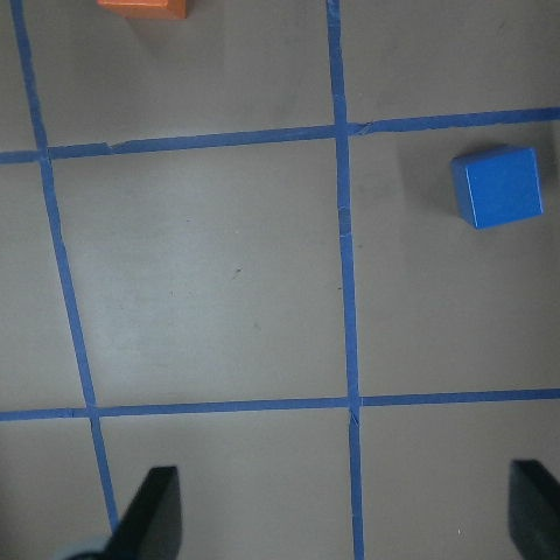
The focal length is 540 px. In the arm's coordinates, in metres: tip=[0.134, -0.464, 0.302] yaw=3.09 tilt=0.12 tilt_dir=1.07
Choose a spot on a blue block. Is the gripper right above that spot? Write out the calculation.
Blue block: pixel (497, 181)
Going straight down, the gripper lands at: (336, 273)
Error right in the image ~ 0.114 m
Error up in the image ~ 0.077 m
Image right, in the arm's axes = (cos(yaw), sin(yaw)) = (cos(3.09), sin(3.09)) = (-0.999, 0.052)
Image up, in the arm's axes = (-sin(yaw), cos(yaw)) = (-0.052, -0.999)
Move = error right * image right + error up * image up = 0.114 * (-0.999, 0.052) + 0.077 * (-0.052, -0.999) = (-0.118, -0.071) m
Target = tip + move = (0.134, -0.464) + (-0.118, -0.071) = (0.016, -0.535) m
Distance to move = sqrt((-0.118)**2 + (-0.071)**2) = 0.138 m
Lined up (within 0.02 m)? 0.138 >= 0.02, so no
